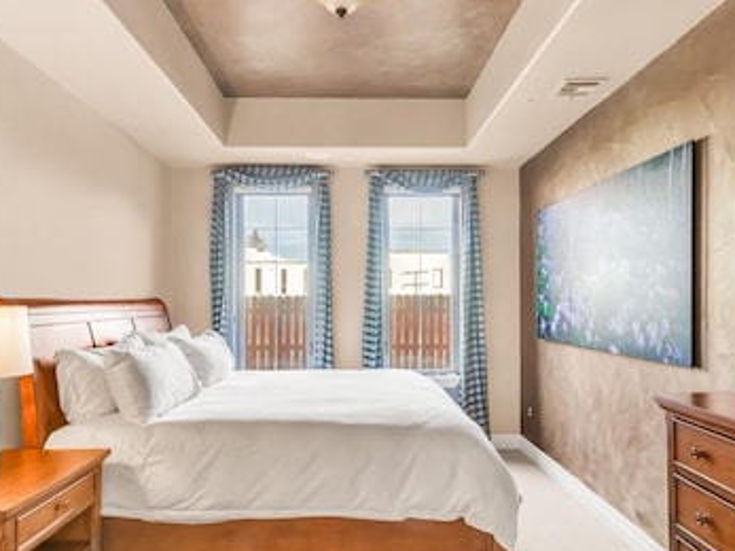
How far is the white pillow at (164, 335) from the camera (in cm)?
355.1
